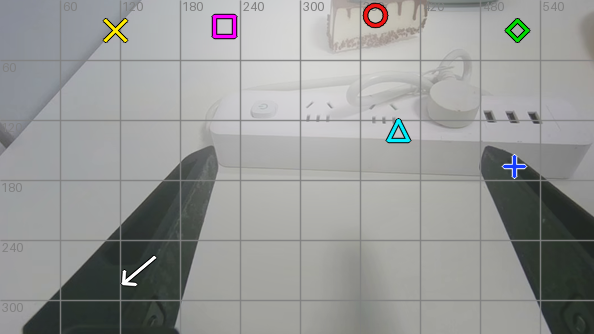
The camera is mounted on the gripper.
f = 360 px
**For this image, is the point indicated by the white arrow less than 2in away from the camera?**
nope

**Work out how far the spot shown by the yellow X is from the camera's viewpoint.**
17in

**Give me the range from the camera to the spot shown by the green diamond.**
14in

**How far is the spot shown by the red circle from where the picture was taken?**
13in

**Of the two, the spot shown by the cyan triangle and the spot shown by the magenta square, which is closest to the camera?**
the spot shown by the cyan triangle

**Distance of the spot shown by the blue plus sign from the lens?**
4in

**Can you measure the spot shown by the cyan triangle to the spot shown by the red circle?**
6in

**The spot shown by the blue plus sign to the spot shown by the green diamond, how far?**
13in

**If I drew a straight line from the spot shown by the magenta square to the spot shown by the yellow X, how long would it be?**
5in

